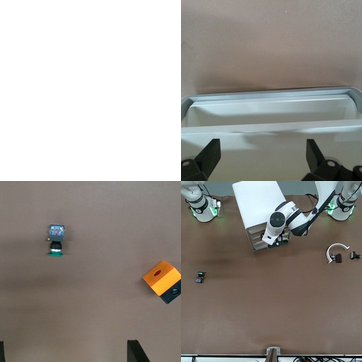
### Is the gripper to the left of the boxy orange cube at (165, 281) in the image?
Yes

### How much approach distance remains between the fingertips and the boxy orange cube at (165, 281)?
33.0 cm

